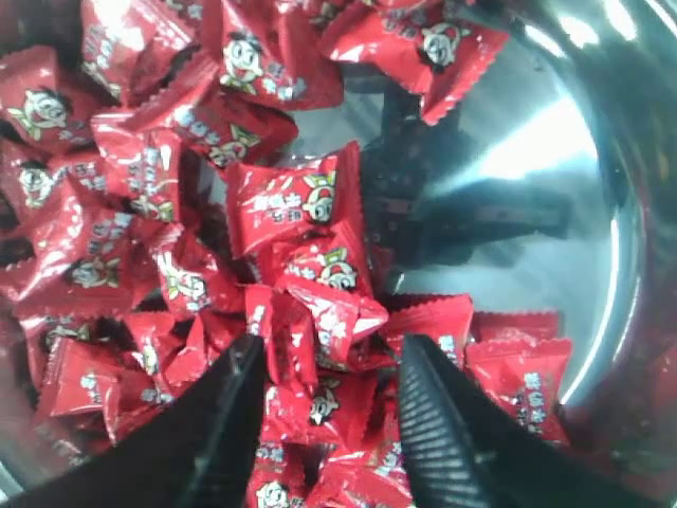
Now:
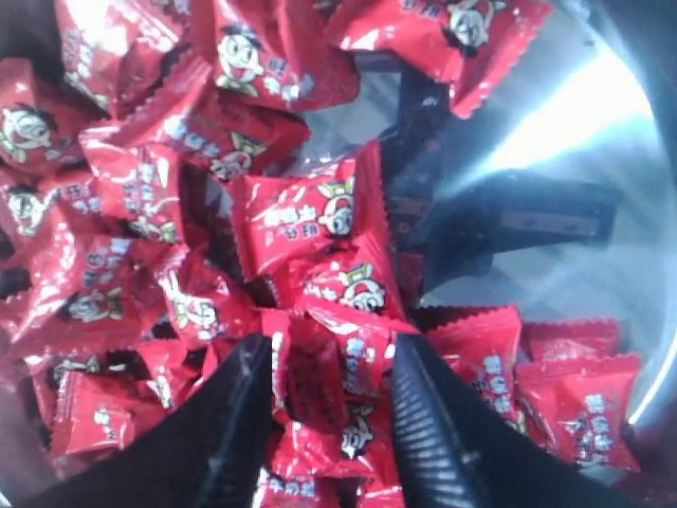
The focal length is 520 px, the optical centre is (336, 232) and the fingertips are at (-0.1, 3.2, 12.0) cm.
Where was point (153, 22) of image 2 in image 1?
[169, 24]
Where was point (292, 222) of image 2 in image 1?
[279, 208]
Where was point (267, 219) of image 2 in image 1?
[256, 204]
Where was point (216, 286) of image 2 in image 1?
[206, 262]
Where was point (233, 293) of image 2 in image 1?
[221, 270]
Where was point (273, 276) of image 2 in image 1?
[258, 257]
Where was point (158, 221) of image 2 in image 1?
[157, 201]
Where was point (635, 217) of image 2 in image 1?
[575, 222]
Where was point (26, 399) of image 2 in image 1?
[17, 363]
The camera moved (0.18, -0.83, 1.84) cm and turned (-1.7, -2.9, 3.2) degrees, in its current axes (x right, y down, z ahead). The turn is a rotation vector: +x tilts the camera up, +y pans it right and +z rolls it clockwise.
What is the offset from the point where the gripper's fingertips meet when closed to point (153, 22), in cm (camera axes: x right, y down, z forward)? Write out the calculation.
In image 1: (169, 24)
Lens distortion: small
With the camera's turn undone = (169, 24) rotated by (1.7, 2.9, -3.2) degrees = (184, 18)
Shift in x = 184 - 153 = 31 px
Pixels from centre = 184 - 336 = -152 px
Depth = (focal length × move right - pixels from centre × move ahead) / shift = (520 × 0.18 - (-152) × 1.84) / 31 = (93.6 - (-279.68)) / 31 = 373.28 / 31 = 12.0 cm
Right of the camera = (x - centre x) × depth / focal length = (153 - 336) × 12.0 / 520 = -4.2 cm
Down from the camera = (y - centre y) × depth / focal length = (22 - 232) × 12.0 / 520 = -4.8 cm
From the fingertips = (right, down, depth) - fingertips = (-4.2, -4.8, 12.0) - (-0.1, 3.2, 12.0) = (-4.1, -8.0, 0.0) cm
Between the fingers? no
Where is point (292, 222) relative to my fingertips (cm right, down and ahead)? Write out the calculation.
In image 1: (279, 208)
Lens distortion: small
With the camera's turn undone = (279, 208) rotated by (1.7, 2.9, -3.2) degrees = (304, 195)
Shift in y = 195 - 222 = -27 px
Pixels from centre = 195 - 232 = -37 px
Depth = (focal length × move down - pixels from centre × move ahead) / shift = (520 × (-0.83) - (-37) × 1.84) / (-27) = (-431.6 - (-68.08)) / (-27) = -363.52 / (-27) = 13.5 cm
Right of the camera = (x - centre x) × depth / focal length = (292 - 336) × 13.5 / 520 = -1.1 cm
Down from the camera = (y - centre y) × depth / focal length = (222 - 232) × 13.5 / 520 = -0.3 cm
From the fingertips = (right, down, depth) - fingertips = (-1.1, -0.3, 13.5) - (-0.1, 3.2, 12.0) = (-1.0, -3.5, 1.5) cm
Between the fingers? no
